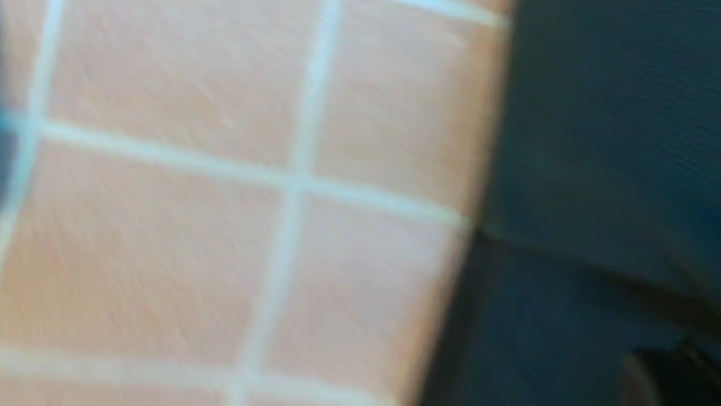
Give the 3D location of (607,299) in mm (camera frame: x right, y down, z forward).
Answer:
(49, 19, 194)

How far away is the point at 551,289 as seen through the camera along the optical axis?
192 mm

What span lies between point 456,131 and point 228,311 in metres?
0.056

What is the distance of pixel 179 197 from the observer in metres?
0.181

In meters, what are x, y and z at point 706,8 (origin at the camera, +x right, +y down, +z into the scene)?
(0.067, -0.038, 0.190)

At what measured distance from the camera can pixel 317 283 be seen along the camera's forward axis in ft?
0.614

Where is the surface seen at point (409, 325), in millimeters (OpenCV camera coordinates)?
(10, 24, 190)

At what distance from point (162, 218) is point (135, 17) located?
0.037 meters

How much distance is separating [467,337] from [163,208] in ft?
0.208

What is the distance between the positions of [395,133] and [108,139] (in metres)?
0.054

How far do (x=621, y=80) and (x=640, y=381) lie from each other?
0.310 feet

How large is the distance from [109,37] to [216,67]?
0.066 feet

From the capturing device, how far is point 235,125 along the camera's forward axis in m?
0.182

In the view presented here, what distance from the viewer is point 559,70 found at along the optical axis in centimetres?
19.0

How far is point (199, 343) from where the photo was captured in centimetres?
18.4

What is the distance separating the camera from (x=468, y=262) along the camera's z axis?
190mm

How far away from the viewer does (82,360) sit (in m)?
0.180

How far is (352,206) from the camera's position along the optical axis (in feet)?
0.615
